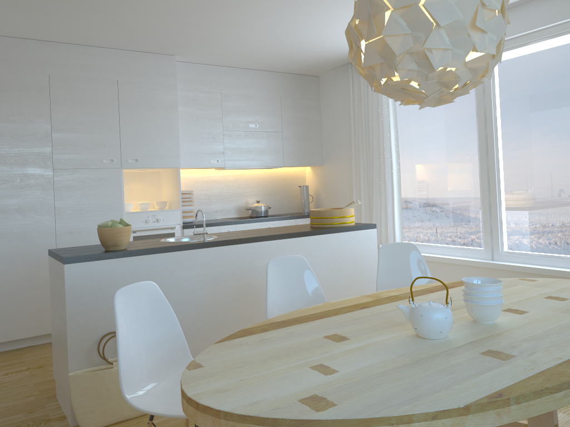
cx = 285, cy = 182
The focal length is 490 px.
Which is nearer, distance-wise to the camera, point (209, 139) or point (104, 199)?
point (104, 199)

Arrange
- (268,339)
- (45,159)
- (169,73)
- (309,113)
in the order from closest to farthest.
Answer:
(268,339) < (45,159) < (169,73) < (309,113)

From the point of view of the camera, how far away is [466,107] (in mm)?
4631

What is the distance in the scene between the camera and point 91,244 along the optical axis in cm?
456

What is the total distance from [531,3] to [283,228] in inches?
107

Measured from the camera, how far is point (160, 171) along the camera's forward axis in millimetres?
5520

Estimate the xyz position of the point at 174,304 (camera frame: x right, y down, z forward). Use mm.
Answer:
(-698, 775, 3113)

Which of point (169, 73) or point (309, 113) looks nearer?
point (169, 73)

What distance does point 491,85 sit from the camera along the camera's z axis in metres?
4.37

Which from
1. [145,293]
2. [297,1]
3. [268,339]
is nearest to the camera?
[268,339]

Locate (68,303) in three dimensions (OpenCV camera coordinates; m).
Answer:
(-1.22, 0.68, 2.77)

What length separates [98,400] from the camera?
271cm

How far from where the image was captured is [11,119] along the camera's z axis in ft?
13.9

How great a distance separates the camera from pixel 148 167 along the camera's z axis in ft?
16.0

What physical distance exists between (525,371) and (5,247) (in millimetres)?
4129

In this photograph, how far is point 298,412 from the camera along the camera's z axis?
121cm

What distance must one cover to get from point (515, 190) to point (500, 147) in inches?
15.9

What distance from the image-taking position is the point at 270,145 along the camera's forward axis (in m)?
5.91

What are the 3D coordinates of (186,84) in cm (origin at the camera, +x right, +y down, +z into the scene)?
(-107, -107, 535)

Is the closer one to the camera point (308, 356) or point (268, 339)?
point (308, 356)

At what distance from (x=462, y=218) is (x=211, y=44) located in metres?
2.93

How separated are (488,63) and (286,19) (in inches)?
102

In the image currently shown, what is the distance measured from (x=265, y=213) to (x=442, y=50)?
14.3ft
